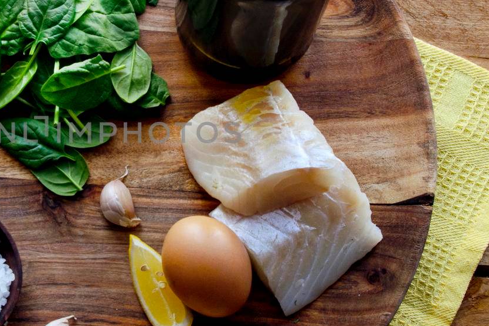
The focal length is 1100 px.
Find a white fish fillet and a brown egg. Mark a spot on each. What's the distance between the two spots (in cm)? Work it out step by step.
White fish fillet: pixel (306, 240), depth ≈ 56.4 cm
Brown egg: pixel (207, 266), depth ≈ 53.8 cm
Offset across the image ≈ 5.4 cm
Depth offset = 56.4 − 53.8 = 2.6 cm
Straight-line distance = √(offset across the image² + depth offset²) = √(5.4² + 2.6²) = 6.0 cm
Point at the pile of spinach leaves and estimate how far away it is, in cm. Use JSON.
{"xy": [59, 29], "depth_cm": 57.9}
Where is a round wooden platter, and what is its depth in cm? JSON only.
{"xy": [75, 232], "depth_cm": 58.0}
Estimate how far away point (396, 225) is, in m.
0.582
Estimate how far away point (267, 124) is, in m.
0.570
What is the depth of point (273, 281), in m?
0.561
